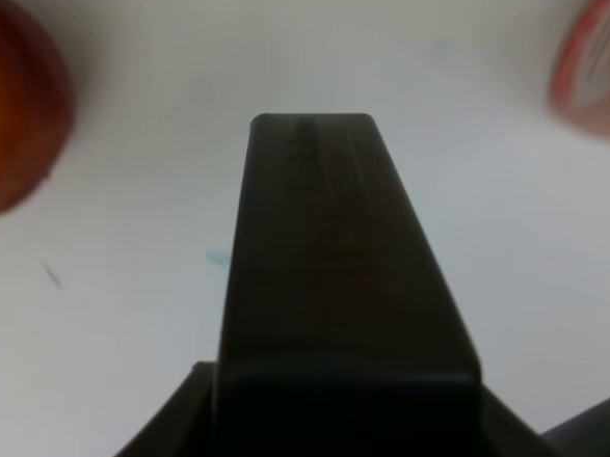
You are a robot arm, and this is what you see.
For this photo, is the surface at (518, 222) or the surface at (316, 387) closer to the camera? the surface at (316, 387)
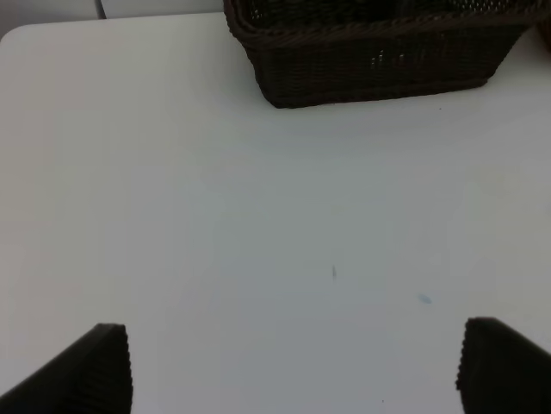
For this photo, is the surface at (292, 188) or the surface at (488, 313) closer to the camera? the surface at (488, 313)
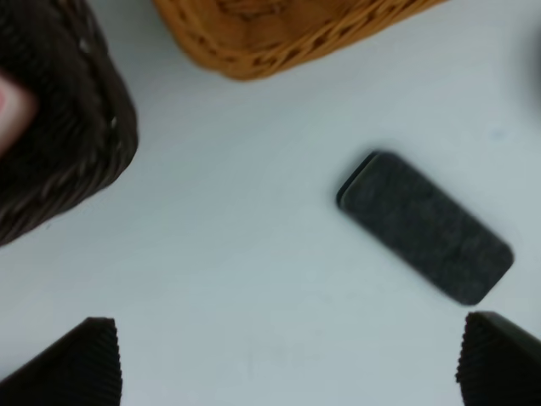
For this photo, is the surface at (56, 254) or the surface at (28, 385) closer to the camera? the surface at (28, 385)
